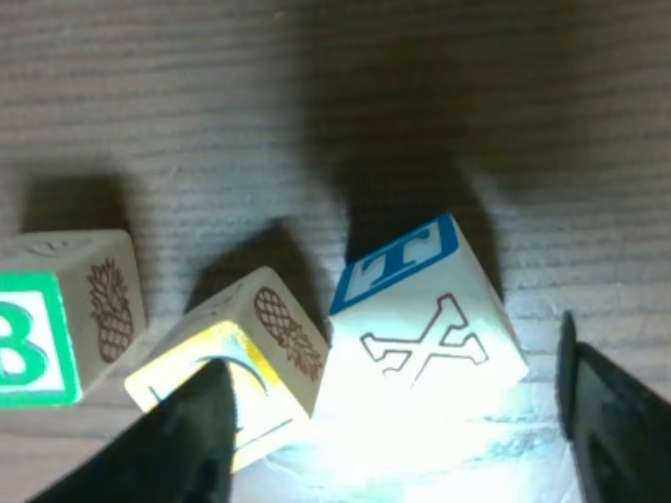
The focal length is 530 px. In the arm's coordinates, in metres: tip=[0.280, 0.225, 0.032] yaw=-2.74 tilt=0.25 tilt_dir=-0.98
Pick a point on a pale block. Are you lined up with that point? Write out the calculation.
Pale block: pixel (33, 305)
Spot straight below the gripper: (388, 374)
Offset right in the image ≈ -0.071 m
Offset up in the image ≈ 0.013 m
Image right, in the arm's axes = (cos(yaw), sin(yaw)) = (cos(-2.74), sin(-2.74)) = (-0.920, -0.391)
Image up, in the arm's axes = (-sin(yaw), cos(yaw)) = (0.391, -0.920)
Move = offset right × image right + offset up × image up = -0.071 × (-0.920, -0.391) + 0.013 × (0.391, -0.920) = (0.070, 0.016) m
New position = tip + move = (0.280, 0.225) + (0.070, 0.016) = (0.350, 0.241) m
Distance to move = √(0.070² + 0.016²) = 0.072 m
Lined up (within 0.02 m)? 0.072 ≥ 0.02, so no
